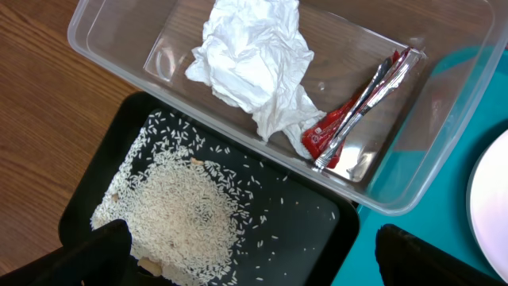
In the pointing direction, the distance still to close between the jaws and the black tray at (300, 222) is 143 millimeters.
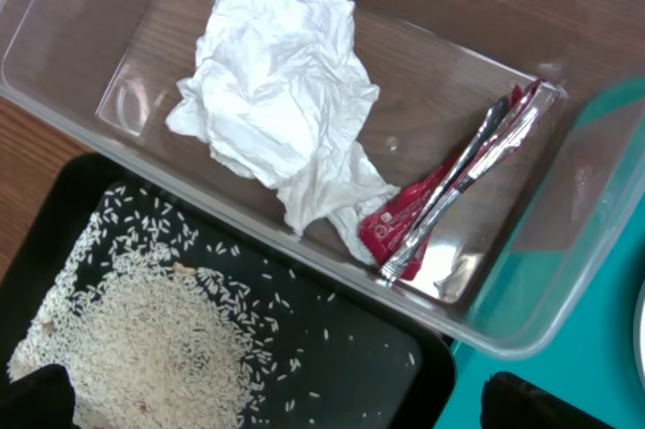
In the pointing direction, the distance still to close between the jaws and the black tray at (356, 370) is 143 millimeters.
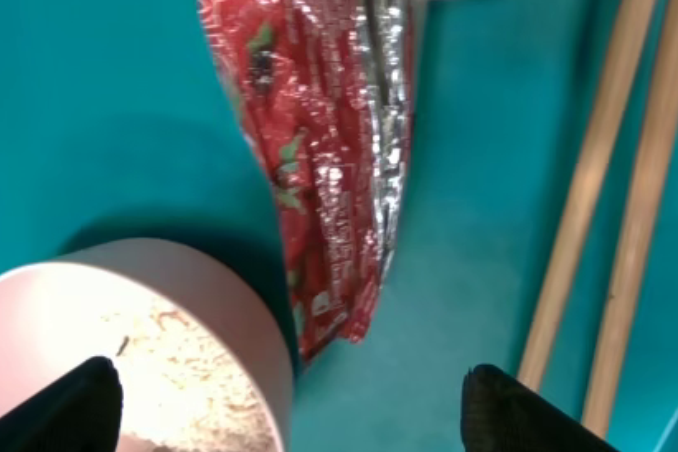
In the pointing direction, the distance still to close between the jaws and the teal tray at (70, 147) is 115 millimeters.
